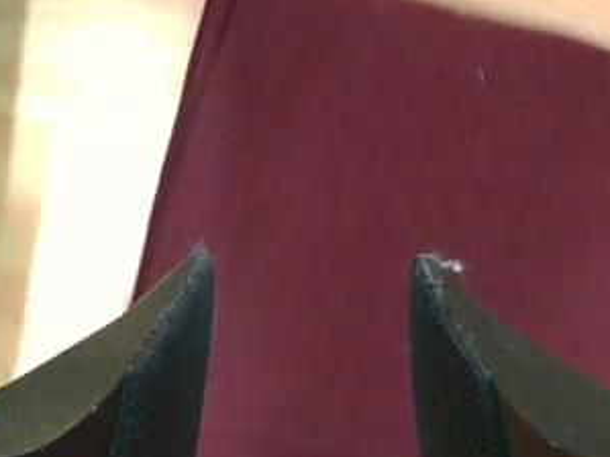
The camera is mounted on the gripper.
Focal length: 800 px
From the lens, the spot at pixel (564, 129) is about 23.3 cm away.
Between the spot at pixel (105, 107) and the spot at pixel (76, 376), the one that comes first in depth is the spot at pixel (76, 376).
Compared with the spot at pixel (9, 147), the spot at pixel (356, 439) is farther from the lens by 3.5 cm.
The spot at pixel (382, 35) lies at roughly 22.2 cm from the camera.
The distance from the camera to the spot at pixel (137, 286) is 24.4 cm.
The Euclidean distance from the spot at pixel (9, 147) to the spot at pixel (564, 129) measures 16.2 cm.
